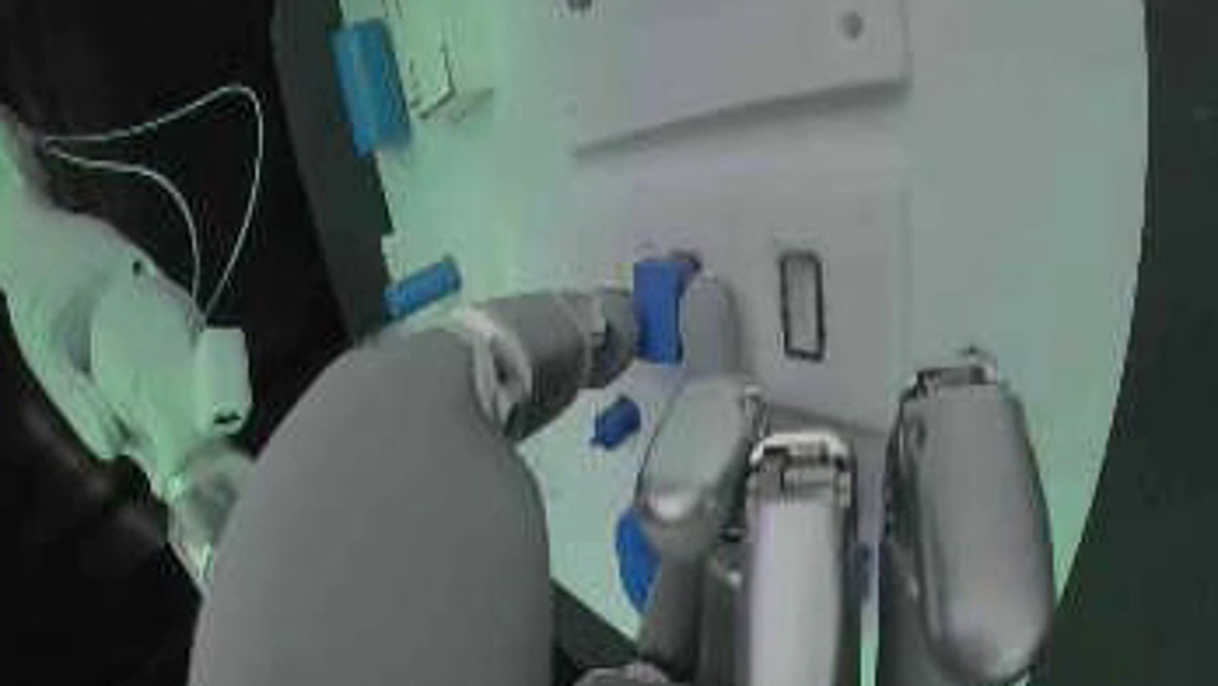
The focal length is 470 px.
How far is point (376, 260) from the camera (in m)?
0.396
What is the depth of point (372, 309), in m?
0.454
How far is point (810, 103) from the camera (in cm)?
9.8
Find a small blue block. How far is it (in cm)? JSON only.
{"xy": [369, 78], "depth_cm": 21.4}
